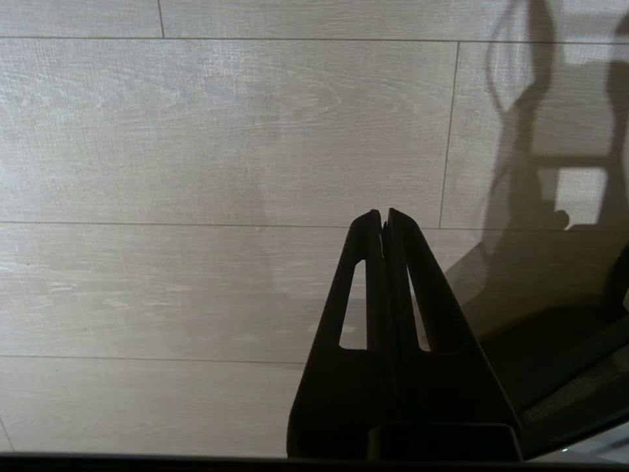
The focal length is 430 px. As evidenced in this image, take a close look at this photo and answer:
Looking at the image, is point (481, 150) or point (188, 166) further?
point (188, 166)

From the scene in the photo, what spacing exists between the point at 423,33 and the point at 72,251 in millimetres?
470

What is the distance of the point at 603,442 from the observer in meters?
0.281

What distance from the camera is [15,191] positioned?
0.513 metres

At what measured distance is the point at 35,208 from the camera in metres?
0.520

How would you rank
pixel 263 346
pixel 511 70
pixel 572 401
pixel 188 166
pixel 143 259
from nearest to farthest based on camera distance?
pixel 572 401 → pixel 511 70 → pixel 188 166 → pixel 143 259 → pixel 263 346

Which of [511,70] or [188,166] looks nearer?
[511,70]

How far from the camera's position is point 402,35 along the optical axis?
40.7cm

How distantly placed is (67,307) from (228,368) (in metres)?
0.221

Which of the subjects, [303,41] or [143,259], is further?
[143,259]

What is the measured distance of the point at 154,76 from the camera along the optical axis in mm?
445

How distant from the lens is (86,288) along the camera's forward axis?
1.834 feet

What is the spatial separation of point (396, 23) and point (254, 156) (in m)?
0.194

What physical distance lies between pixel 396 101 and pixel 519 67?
0.124 meters

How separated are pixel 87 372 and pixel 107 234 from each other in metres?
0.228

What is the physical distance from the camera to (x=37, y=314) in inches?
22.99

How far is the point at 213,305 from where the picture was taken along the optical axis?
0.550m

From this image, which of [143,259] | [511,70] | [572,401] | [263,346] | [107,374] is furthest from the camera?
[107,374]

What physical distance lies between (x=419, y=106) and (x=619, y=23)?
0.650ft

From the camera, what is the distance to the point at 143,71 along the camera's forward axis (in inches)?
17.48

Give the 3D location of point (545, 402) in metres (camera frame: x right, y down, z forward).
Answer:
(0.186, 0.134, 0.328)

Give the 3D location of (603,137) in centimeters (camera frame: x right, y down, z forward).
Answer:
(30.1, -10.2, 42.4)

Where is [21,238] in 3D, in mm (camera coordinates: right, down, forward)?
(-351, 4, 539)
